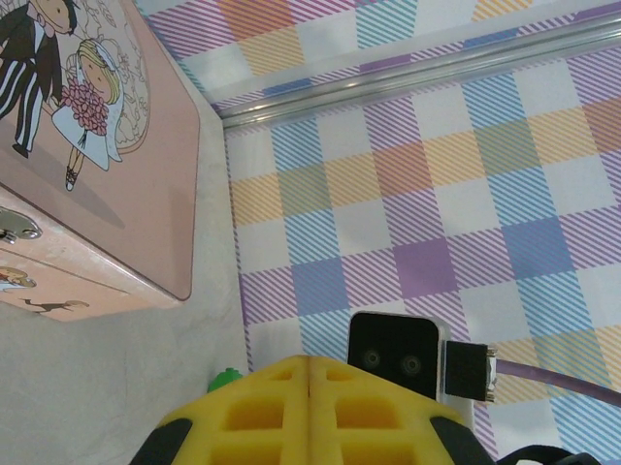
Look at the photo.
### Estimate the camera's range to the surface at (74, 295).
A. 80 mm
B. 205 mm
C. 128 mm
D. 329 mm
B

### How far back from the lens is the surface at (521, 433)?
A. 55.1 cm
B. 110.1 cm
A

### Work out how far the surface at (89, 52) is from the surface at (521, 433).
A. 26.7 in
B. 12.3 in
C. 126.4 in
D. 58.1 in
A

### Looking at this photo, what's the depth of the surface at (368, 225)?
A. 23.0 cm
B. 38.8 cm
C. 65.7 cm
C

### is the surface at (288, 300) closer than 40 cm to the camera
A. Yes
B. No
B

